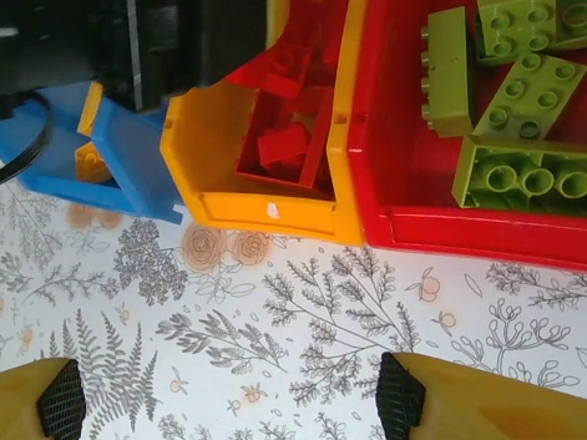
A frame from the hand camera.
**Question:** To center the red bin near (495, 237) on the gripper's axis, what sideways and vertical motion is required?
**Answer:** 12.5 cm to the right, 4.2 cm down

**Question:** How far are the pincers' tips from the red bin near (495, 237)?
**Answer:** 18.1 cm

